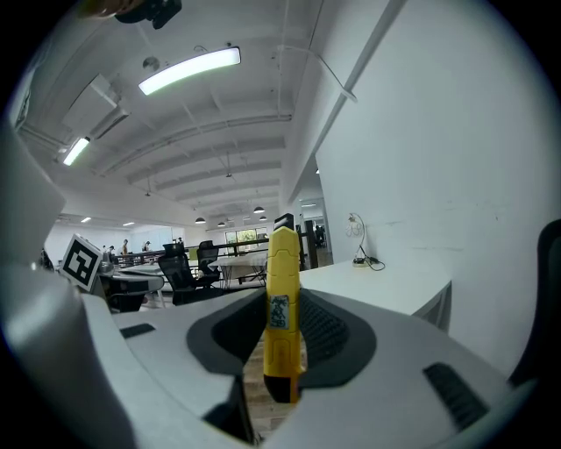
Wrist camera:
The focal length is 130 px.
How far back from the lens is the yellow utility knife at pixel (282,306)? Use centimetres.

Roughly 9.9 cm from the viewpoint.

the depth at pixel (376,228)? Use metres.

I'd estimate 0.872 m.

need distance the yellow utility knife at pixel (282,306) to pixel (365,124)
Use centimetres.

119.9 cm

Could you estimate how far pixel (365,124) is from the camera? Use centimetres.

74.7 cm.

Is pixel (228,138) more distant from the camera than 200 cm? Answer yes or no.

yes

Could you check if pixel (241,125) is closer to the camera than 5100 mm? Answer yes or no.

yes

